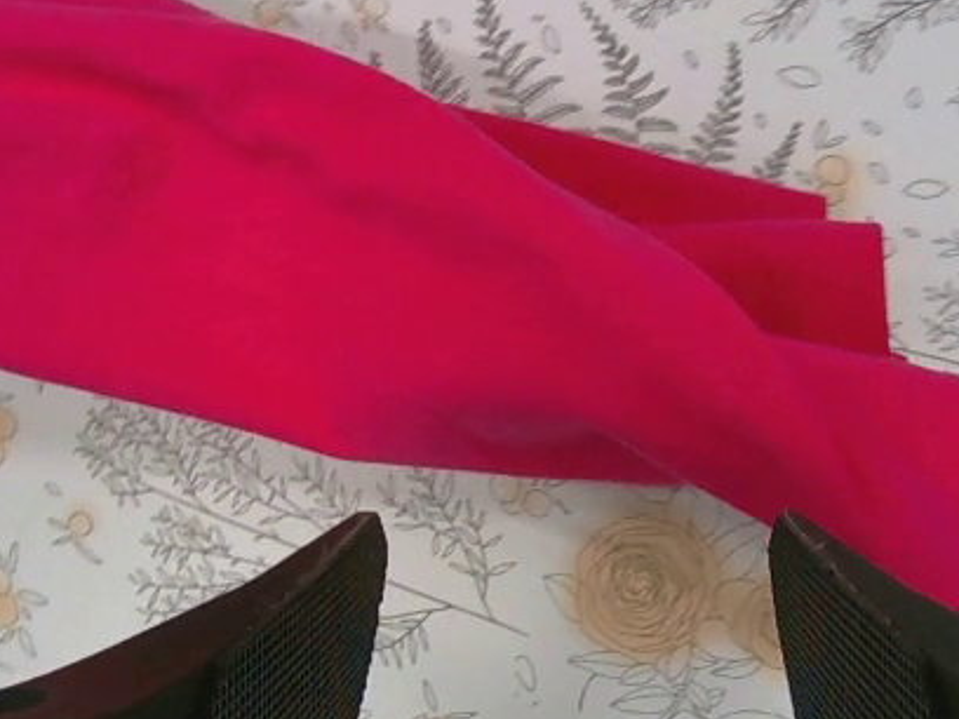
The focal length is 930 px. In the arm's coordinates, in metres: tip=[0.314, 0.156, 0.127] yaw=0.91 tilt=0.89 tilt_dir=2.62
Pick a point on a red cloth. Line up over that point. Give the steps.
Red cloth: pixel (116, 191)
Going straight down, the gripper lands at: (647, 487)
Offset right in the picture ≈ -0.136 m
Offset up in the picture ≈ 0.079 m
Picture right, in the arm's axes = (cos(yaw), sin(yaw)) = (cos(0.91), sin(0.91)) = (0.614, 0.790)
Picture up, in the arm's axes = (-sin(yaw), cos(yaw)) = (-0.790, 0.614)
Move = offset right × picture right + offset up × picture up = -0.136 × (0.614, 0.790) + 0.079 × (-0.790, 0.614) = (-0.146, -0.059) m
Target = tip + move = (0.314, 0.156) + (-0.146, -0.059) = (0.168, 0.097) m
Length of the move = √((-0.146)² + (-0.059)²) = 0.157 m
Lined up already (within 0.02 m)? 0.157 ≥ 0.02, so no
